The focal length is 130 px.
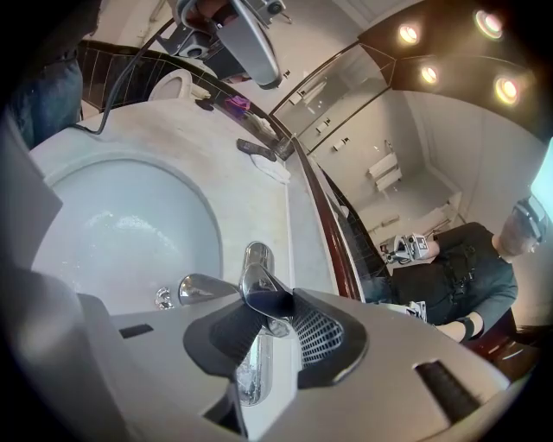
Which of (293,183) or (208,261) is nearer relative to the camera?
(208,261)

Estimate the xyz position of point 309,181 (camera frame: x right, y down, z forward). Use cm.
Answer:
(10.6, -13.5, 41.5)

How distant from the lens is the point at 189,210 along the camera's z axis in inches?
7.70

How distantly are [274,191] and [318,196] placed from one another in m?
0.158

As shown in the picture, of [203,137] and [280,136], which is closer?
[203,137]

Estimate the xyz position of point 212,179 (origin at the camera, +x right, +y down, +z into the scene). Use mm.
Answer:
(-147, -98, 267)

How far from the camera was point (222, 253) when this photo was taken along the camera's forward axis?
0.201 meters

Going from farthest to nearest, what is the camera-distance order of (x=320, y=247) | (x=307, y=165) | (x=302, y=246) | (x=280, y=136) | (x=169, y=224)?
(x=280, y=136) → (x=307, y=165) → (x=302, y=246) → (x=320, y=247) → (x=169, y=224)

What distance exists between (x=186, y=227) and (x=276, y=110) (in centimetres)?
120.0

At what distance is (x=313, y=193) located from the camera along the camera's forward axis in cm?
36.5

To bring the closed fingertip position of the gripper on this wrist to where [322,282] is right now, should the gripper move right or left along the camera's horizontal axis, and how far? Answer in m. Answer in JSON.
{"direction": "right", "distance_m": 0.087}

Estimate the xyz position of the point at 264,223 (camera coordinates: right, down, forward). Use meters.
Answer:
(-0.031, 0.001, 0.314)

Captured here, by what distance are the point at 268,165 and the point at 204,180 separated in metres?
0.292

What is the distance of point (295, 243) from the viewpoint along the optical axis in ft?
1.066

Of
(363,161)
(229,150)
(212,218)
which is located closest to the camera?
(212,218)

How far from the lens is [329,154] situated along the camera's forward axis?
1.198m

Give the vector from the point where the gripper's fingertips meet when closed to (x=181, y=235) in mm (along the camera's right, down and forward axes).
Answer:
(-135, -35, 60)

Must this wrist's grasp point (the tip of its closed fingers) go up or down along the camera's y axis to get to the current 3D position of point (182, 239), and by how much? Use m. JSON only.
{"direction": "up", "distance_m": 0.028}

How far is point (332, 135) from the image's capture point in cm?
105.9

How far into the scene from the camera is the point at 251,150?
17.78 inches

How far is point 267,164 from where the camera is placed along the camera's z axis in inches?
18.81

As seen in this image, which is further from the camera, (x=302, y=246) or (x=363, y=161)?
(x=363, y=161)

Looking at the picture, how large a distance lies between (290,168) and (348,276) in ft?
1.823

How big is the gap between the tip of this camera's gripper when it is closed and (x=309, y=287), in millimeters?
156

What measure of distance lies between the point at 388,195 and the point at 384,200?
0.285 feet

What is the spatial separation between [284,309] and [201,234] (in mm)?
166

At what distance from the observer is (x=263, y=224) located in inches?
12.23
